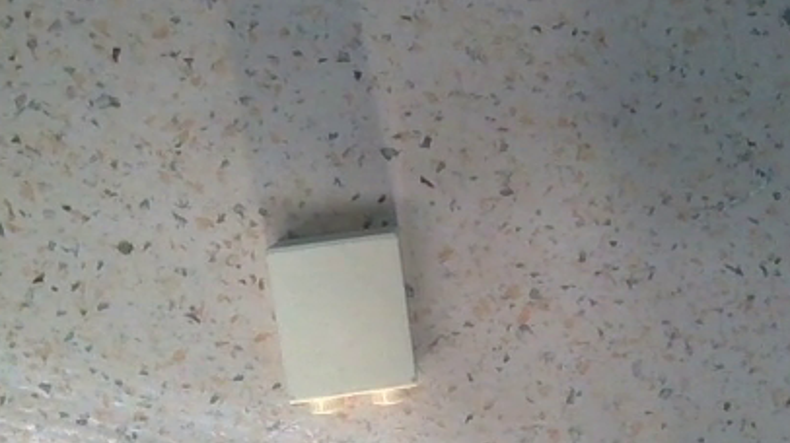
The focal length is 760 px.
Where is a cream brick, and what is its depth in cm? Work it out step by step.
Position in the image: (341, 317)
Opposite edges: (330, 237), (351, 395)
Apparent size = sqrt((351 - 330)^2 + (395 - 237)^2) = 159 px
True size ≈ 3.9 cm
Distance from the camera = focal length * true size / apparent size = 760 * 3.9 / 159 = 18.6 cm
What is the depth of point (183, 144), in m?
0.191
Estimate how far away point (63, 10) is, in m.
0.186
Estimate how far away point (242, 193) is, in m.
0.193
